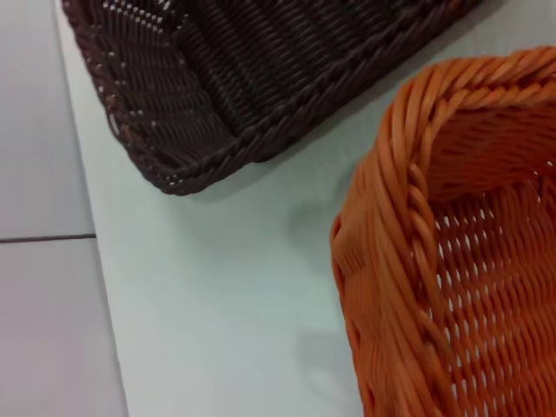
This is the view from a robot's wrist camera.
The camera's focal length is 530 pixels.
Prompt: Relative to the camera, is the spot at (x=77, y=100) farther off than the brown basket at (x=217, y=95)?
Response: Yes

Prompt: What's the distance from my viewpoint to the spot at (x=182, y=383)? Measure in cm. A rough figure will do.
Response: 44 cm

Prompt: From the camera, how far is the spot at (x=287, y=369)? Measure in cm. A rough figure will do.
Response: 39 cm

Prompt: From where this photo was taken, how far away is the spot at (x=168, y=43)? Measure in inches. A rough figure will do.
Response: 17 in

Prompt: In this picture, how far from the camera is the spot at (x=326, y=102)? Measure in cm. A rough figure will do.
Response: 30 cm

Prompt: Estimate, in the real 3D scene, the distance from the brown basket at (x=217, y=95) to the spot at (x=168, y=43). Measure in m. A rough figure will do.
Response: 0.07 m

